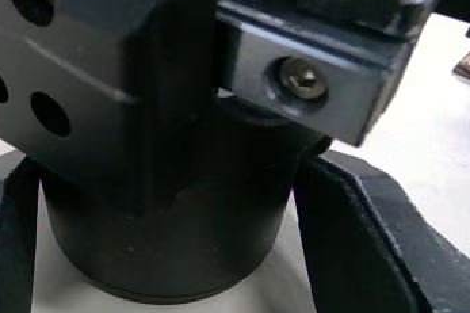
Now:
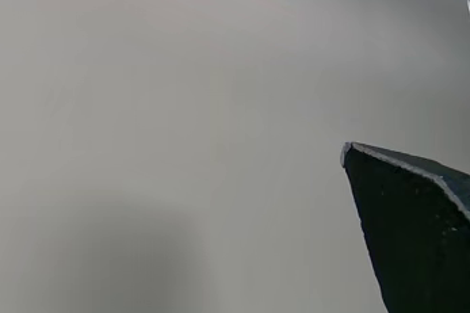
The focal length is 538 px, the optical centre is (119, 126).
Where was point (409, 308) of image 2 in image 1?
on the gripper
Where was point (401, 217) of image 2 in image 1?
on the gripper
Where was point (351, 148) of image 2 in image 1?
on the gripper
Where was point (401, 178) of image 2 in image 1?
on the gripper
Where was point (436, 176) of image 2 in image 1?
on the gripper
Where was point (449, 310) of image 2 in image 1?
on the gripper
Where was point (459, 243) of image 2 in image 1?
on the gripper
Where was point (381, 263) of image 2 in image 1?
on the gripper
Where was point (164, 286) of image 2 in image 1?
out of view
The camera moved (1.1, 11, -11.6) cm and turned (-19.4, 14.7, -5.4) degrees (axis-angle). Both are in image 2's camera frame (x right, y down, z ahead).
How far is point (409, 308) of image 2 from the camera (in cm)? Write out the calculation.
Match in image 1: it moves with the camera, so can't triangulate
Depth ≈ 7.9 cm
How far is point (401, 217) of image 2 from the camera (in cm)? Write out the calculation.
Match in image 1: it moves with the camera, so can't triangulate
Depth ≈ 8.1 cm
